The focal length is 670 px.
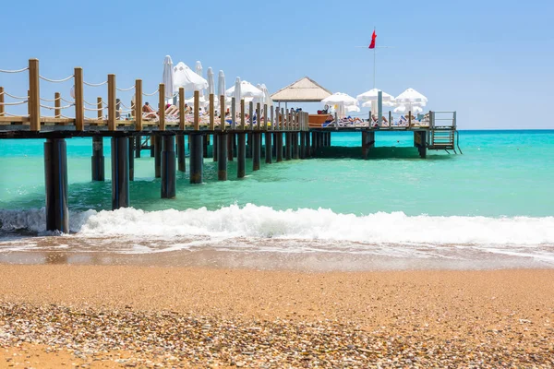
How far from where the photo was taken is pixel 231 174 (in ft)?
88.3

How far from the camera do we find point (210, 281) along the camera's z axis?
7457 mm

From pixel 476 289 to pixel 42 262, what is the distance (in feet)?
18.0

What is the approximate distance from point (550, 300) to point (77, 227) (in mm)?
8228

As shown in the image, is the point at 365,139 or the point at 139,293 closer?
the point at 139,293

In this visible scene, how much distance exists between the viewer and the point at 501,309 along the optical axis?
20.8 feet

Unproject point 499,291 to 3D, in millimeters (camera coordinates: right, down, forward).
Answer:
(2378, 1147, 7098)

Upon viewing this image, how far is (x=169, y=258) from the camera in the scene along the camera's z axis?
9.24 metres

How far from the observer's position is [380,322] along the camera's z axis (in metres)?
5.77

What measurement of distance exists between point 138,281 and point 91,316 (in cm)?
161

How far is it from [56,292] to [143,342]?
2105 mm

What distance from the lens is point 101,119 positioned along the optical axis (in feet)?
41.0

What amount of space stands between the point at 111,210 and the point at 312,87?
32.1m

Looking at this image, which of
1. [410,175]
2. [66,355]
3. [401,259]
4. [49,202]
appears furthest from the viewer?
[410,175]

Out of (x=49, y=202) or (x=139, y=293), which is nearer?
(x=139, y=293)

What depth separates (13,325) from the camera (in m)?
5.31

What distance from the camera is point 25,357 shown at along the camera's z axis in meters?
4.53

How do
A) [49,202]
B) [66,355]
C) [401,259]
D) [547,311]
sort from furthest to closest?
1. [49,202]
2. [401,259]
3. [547,311]
4. [66,355]

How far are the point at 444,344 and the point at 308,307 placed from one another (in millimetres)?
1499

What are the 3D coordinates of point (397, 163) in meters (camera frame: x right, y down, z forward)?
(6.39, -1.10, 35.28)

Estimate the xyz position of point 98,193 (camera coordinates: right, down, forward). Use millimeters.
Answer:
(-5344, 262, 19906)

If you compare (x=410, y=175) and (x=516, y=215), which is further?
(x=410, y=175)

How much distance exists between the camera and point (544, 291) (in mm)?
7129
